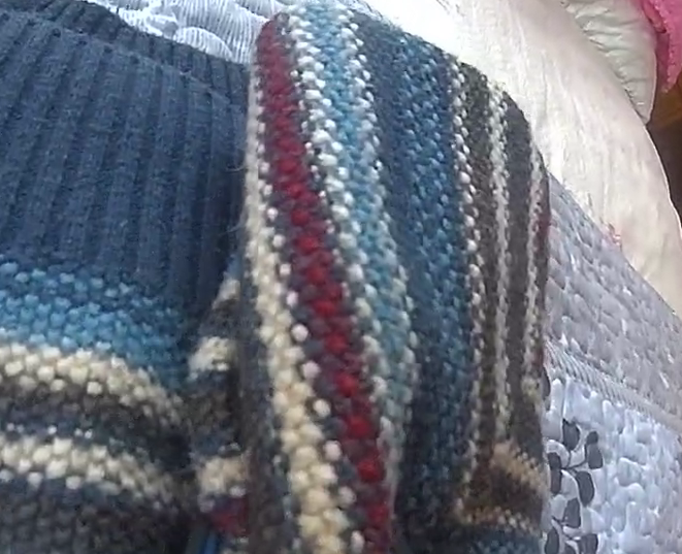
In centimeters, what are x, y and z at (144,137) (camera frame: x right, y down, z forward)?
(-5.2, -3.9, 16.4)

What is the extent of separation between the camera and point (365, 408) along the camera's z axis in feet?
0.361

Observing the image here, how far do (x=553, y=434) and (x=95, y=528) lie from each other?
278mm

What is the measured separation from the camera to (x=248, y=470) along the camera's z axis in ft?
0.365

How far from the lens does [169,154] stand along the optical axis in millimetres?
166

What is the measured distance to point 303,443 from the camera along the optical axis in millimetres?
106

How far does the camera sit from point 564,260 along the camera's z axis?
0.408 m

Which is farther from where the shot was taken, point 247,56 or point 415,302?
point 247,56

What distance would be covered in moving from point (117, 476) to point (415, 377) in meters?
0.064

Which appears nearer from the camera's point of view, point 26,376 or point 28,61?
point 26,376

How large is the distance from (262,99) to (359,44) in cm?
3.1

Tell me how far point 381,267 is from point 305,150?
31 millimetres

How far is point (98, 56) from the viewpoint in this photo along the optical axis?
16.7 cm

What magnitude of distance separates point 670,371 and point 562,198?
8.48 inches

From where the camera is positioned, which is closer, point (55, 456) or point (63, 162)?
point (55, 456)

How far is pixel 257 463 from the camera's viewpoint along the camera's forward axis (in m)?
0.108

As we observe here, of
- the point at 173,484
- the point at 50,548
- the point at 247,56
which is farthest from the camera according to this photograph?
the point at 247,56

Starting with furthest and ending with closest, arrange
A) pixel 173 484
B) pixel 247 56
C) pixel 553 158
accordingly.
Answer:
1. pixel 553 158
2. pixel 247 56
3. pixel 173 484

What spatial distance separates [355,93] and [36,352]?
92mm

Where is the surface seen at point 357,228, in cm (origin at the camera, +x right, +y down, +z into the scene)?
(0.3, -1.0, 12.7)

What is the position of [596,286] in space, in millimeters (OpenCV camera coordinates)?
(198, 2, 465)

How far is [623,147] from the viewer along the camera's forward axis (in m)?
0.725

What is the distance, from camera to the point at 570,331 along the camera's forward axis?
0.378 metres
